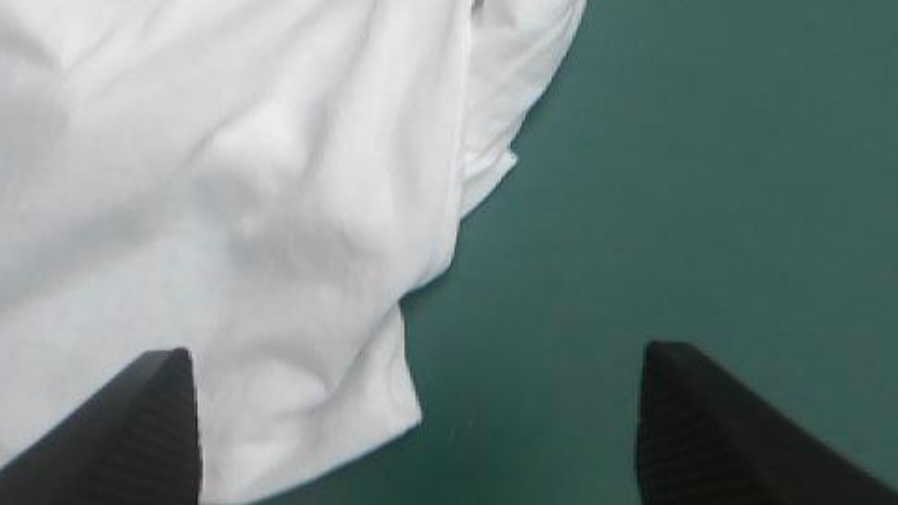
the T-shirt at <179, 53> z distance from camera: 14 inches
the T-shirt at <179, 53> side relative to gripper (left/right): left
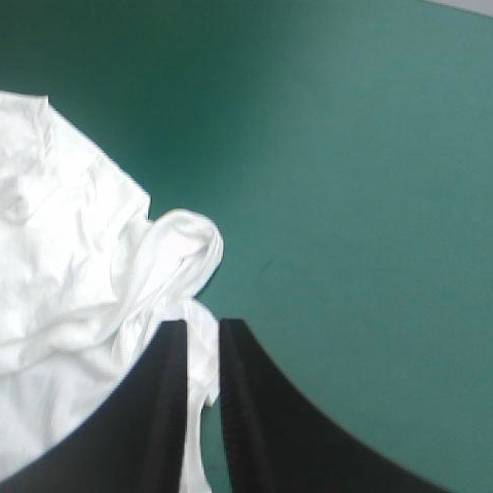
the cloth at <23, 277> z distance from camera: 16 inches
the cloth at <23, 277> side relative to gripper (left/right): left
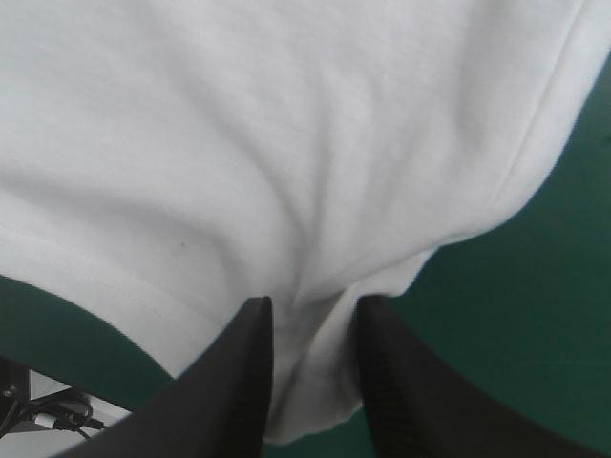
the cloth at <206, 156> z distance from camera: 6 inches
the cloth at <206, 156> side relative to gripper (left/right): left
